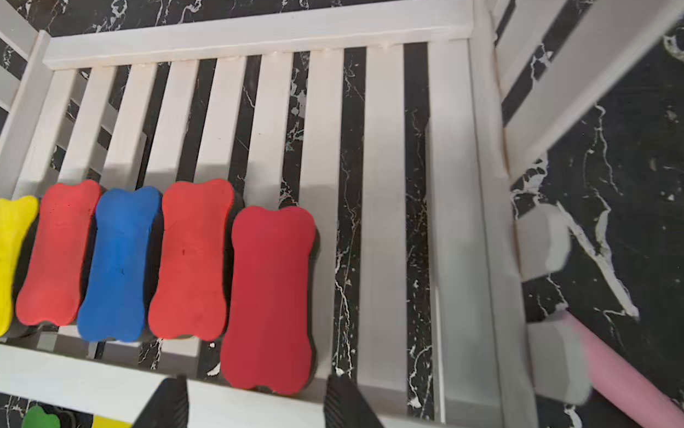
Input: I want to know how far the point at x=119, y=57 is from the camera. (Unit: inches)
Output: 8.6 in
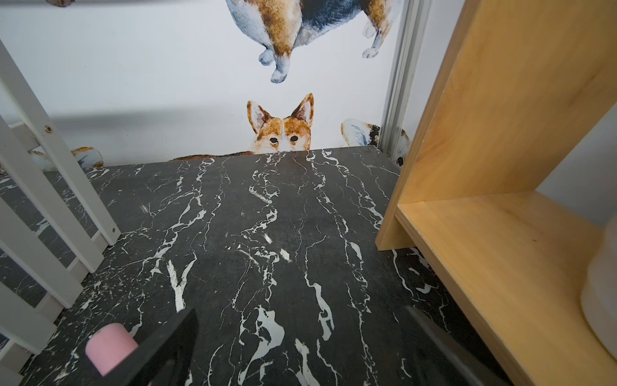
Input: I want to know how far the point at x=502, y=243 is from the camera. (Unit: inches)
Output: 6.7 in
